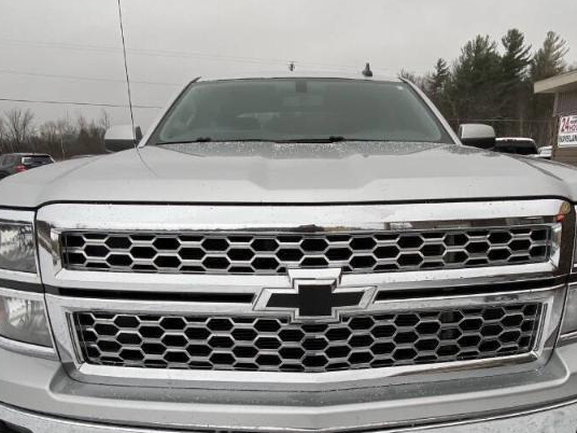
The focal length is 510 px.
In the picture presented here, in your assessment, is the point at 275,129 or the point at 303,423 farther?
the point at 275,129

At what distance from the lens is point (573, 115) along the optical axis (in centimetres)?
1206

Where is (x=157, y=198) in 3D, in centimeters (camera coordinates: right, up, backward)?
(-35, 4, -141)

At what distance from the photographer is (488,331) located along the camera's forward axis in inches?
57.1

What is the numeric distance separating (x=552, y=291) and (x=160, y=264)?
1.12m

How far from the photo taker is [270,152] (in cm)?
195

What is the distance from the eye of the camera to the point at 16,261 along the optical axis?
4.92 ft

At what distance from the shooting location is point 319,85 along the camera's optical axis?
3159 millimetres

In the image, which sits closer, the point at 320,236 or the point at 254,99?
the point at 320,236

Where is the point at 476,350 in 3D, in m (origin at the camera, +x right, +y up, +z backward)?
(0.55, -0.39, -1.43)

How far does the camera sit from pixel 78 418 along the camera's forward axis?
1354mm

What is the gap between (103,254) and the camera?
142 cm

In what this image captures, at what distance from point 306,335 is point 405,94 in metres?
2.21

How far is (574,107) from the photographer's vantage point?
12.2 meters

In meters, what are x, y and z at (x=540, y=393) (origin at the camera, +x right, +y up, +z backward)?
(0.71, -0.49, -1.34)

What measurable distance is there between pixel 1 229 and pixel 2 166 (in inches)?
870

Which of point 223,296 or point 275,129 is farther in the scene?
point 275,129

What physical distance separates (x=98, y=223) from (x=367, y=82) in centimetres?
229

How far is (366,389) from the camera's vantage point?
1357 mm

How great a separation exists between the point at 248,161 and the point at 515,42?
168ft

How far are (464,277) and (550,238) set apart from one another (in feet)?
0.96
